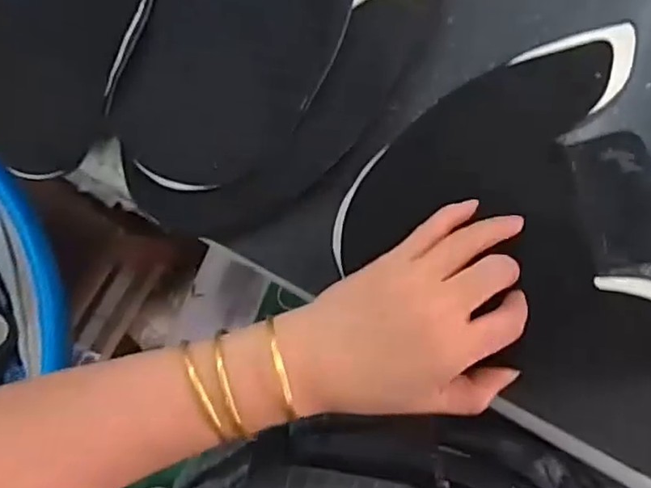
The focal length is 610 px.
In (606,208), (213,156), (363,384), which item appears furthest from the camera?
(213,156)

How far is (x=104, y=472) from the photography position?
299mm

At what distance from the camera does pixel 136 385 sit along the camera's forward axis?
11.82 inches

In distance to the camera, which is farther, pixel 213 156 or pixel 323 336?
pixel 213 156

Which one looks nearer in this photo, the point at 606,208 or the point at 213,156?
the point at 606,208

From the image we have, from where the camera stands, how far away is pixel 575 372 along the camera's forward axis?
33.6 cm

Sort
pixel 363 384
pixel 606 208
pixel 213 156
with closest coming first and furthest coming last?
pixel 363 384
pixel 606 208
pixel 213 156

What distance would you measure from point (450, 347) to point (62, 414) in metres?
0.180

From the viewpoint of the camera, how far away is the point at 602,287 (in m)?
0.336

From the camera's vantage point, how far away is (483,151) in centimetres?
35.1

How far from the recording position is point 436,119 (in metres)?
0.361

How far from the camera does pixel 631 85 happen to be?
0.339 meters

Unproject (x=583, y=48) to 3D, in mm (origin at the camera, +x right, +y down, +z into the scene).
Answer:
(158, -120, 345)

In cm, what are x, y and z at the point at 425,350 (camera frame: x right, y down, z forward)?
(5.1, 5.1, 29.8)

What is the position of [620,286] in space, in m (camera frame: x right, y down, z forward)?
(0.171, 0.024, 0.334)

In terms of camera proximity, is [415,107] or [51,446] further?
[415,107]

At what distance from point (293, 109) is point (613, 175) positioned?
0.634ft

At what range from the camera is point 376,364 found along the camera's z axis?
0.295 m

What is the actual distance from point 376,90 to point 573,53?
12.3cm

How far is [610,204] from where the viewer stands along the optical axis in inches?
13.26

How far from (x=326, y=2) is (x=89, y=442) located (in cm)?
26.0

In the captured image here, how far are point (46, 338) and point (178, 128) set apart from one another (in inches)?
13.42

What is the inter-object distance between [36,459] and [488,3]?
0.338 meters
